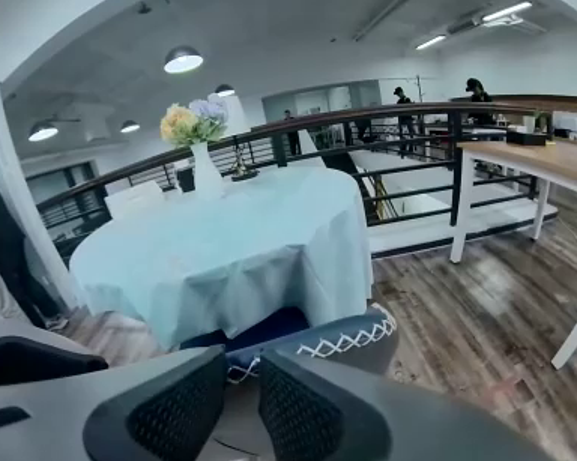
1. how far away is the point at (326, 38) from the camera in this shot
454 centimetres
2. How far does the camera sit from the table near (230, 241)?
42 centimetres
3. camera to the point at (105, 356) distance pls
97 centimetres
